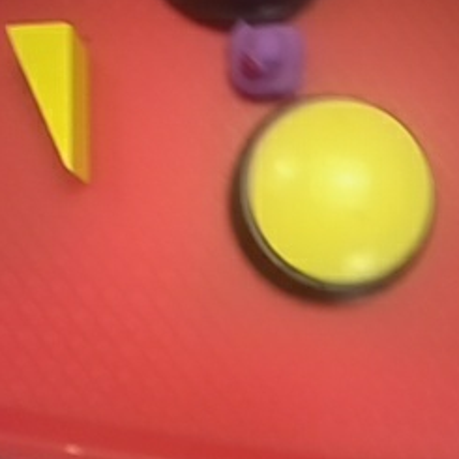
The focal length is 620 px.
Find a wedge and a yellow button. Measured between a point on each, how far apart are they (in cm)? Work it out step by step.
Wedge: pixel (59, 90), depth ≈ 24.1 cm
Yellow button: pixel (336, 190), depth ≈ 24.2 cm
Offset across the image ≈ 11.6 cm
Depth offset = 24.2 - 24.1 = 0.1 cm
Total distance = sqrt(offset across the image^2 + depth offset^2) = sqrt(11.6^2 + 0.1^2) = 11.6 cm
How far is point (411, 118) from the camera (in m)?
0.275
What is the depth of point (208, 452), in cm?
25.8
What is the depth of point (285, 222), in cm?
24.3
